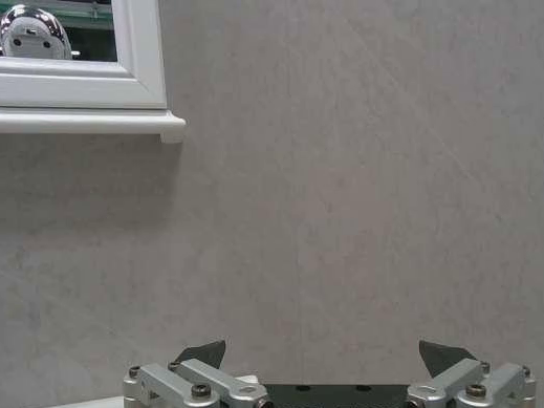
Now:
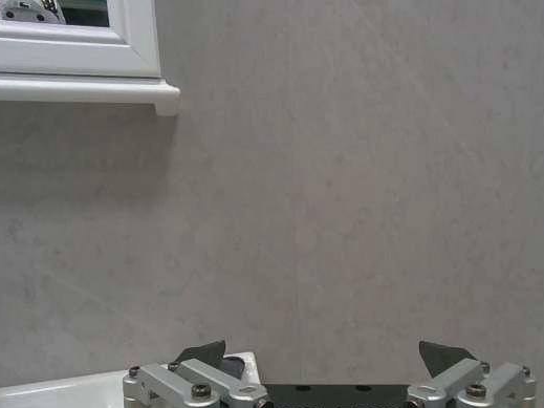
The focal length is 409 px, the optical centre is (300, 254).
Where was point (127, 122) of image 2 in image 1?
[132, 150]
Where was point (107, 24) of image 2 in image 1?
[115, 59]
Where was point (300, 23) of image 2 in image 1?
[301, 52]
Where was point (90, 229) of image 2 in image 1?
[95, 255]
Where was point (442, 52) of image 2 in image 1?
[441, 78]
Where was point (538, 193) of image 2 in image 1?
[537, 214]
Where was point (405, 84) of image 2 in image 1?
[404, 109]
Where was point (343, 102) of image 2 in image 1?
[344, 127]
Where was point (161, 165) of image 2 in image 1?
[166, 191]
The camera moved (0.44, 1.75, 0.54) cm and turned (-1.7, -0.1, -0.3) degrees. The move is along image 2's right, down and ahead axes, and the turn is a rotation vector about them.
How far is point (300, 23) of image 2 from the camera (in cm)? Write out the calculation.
Same point in image 1: (301, 52)
Lens distortion: small
Corrected for the turn = (301, 52) rotated by (1.7, 0.1, 0.3) degrees = (303, 37)
Disparity in y = 37 - 23 = 14 px
Pixels from centre = 37 - 254 = -217 px
Depth = (focal length * move down - pixels from centre * move ahead) / disparity = (409 * 1.75 - (-217) * 0.54) / 14 = (715.75 - (-117.18)) / 14 = 832.93 / 14 = 59.5 cm
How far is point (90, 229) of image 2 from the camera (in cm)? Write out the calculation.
Same point in image 1: (95, 255)
Lens distortion: small
Corrected for the turn = (95, 255) rotated by (1.7, 0.1, 0.3) degrees = (96, 242)
Disparity in y = 242 - 229 = 13 px
Pixels from centre = 242 - 254 = -12 px
Depth = (focal length * move down - pixels from centre * move ahead) / disparity = (409 * 1.75 - (-12) * 0.54) / 13 = (715.75 - (-6.48)) / 13 = 722.23 / 13 = 55.6 cm
